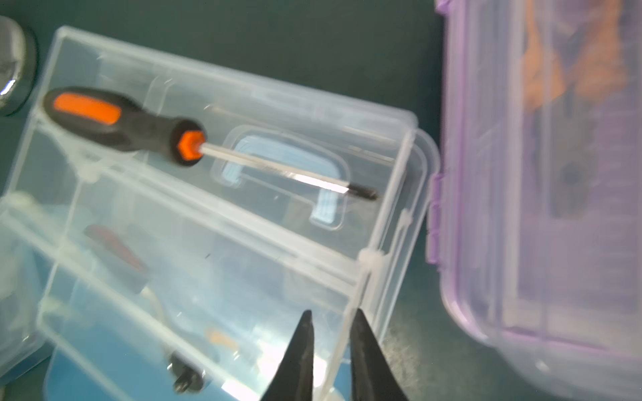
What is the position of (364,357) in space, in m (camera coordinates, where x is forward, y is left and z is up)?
(0.069, -0.013, -0.046)

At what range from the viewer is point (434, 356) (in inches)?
7.60

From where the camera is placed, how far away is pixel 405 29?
20.7cm

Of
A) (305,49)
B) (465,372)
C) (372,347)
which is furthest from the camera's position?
(305,49)

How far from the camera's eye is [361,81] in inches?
8.41

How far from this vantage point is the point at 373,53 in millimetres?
214

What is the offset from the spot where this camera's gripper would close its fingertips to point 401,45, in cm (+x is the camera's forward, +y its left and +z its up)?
(11.2, -7.2, 18.2)

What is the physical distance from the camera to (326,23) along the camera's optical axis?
229mm

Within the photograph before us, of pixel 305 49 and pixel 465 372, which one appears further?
pixel 305 49

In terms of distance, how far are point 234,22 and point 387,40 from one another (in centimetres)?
17.5

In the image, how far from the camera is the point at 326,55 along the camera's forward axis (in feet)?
0.743

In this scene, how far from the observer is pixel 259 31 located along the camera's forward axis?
24.8cm

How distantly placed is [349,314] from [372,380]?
0.114 feet

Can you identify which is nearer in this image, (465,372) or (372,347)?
(372,347)

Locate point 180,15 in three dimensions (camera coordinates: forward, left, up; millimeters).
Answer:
(276, 175, 210)

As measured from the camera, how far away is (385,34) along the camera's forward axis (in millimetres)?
212

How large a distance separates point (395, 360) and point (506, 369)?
0.084 metres

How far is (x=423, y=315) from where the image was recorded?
197 millimetres

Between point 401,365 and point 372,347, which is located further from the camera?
point 401,365

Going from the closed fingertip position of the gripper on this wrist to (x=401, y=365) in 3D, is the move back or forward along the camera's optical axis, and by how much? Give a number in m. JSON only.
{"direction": "forward", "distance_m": 0.105}

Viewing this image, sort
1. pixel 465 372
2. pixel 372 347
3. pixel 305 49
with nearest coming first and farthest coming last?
pixel 372 347 < pixel 465 372 < pixel 305 49

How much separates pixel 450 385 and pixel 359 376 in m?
0.179

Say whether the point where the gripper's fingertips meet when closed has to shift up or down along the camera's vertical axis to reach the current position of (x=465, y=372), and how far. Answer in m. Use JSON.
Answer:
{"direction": "down", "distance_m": 0.084}

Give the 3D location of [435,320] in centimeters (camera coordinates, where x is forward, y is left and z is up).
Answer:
(19.4, -9.8, -9.8)

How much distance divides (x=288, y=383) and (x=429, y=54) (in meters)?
0.237

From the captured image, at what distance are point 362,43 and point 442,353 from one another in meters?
0.272

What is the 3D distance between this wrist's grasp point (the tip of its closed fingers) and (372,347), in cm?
2.9
